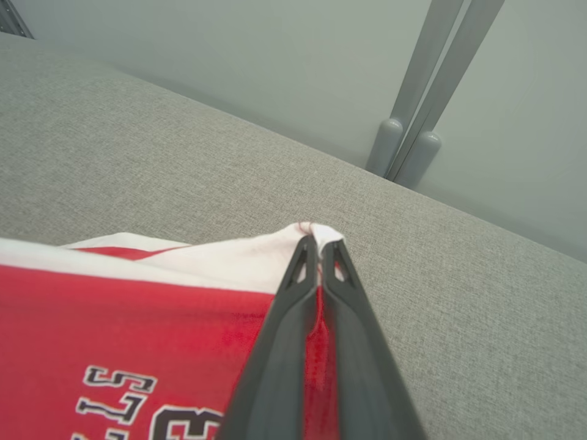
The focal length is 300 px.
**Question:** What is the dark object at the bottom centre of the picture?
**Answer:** The gripper's jaws

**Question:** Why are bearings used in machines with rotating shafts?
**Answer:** Bearings support the shaft and reduce friction so that it can turn smoothly.

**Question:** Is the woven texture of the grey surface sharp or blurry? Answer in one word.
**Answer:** Sharp

**Question:** Which is nearer to us in this shot, the spot at <283, 118> or the spot at <202, 183>?
**Answer:** The closer one is the spot at <202, 183>.

**Question:** Of the spot at <202, 219> and the garment at <70, 323>, which is a longer way from the camera?
**Answer:** The spot at <202, 219> is further.

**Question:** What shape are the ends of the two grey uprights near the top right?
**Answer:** They have rounded ends.

**Question:** If you measured from the camera, would the spot at <555, 208> or the spot at <142, 135> be closer?
**Answer:** The spot at <142, 135> is closer.

**Question:** Report the point-to-point distance between the spot at <46, 60> and the garment at <70, 323>.
**Answer:** It comes to 33.6 centimeters.

